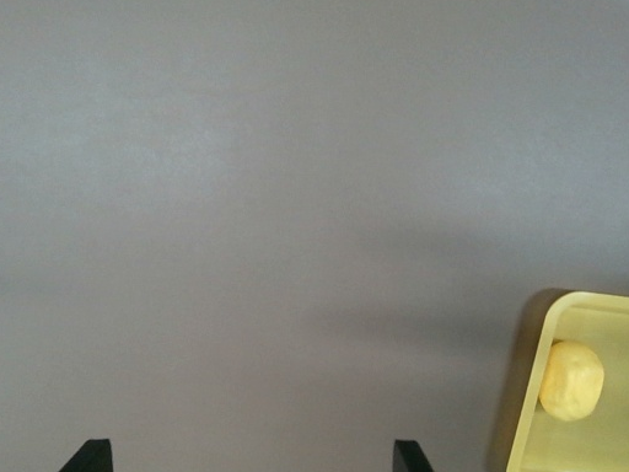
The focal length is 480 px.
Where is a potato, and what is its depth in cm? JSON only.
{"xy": [570, 381], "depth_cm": 52.4}
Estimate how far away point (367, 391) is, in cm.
58.1
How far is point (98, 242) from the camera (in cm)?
55.9
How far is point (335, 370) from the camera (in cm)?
57.8
